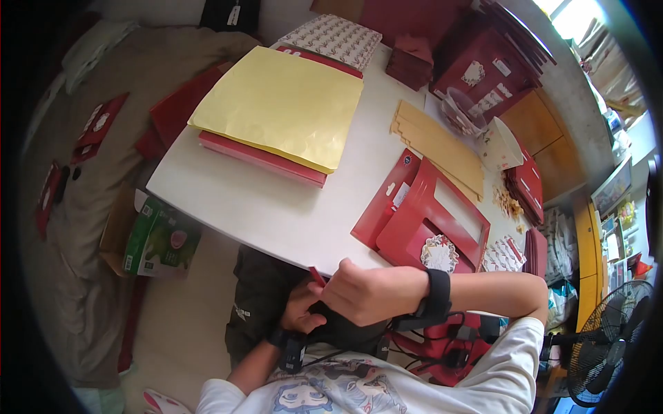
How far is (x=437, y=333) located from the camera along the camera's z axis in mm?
548

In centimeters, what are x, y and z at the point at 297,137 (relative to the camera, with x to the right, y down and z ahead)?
(-5.1, -8.6, 24.0)

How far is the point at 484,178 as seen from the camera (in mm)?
420

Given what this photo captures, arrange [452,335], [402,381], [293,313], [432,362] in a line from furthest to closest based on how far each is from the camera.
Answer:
[452,335], [432,362], [293,313], [402,381]

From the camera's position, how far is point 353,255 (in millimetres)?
262

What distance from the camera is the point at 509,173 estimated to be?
17.59 inches

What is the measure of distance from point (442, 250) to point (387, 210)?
4.07 inches

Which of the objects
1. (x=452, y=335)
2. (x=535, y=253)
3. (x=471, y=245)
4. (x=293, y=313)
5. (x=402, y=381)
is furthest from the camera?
(x=452, y=335)

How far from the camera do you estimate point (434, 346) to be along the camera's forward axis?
21.04 inches

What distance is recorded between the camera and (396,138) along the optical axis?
356 mm

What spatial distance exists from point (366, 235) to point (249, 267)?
21.4 cm

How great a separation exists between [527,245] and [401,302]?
51.2 centimetres

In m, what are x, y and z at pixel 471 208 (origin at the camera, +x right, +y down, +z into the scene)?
(0.253, -0.001, 0.351)

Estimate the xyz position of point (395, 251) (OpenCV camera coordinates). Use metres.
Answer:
(0.073, 0.055, 0.266)

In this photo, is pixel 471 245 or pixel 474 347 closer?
pixel 471 245

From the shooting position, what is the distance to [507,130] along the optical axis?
0.387m

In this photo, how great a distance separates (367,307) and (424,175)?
22.7 centimetres

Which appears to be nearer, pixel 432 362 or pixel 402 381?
pixel 402 381

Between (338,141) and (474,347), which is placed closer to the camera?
(338,141)

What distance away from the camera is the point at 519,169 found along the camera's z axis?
1.473 ft

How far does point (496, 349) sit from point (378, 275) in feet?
0.628

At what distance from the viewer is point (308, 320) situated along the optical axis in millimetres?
245

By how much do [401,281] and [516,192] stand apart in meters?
0.504
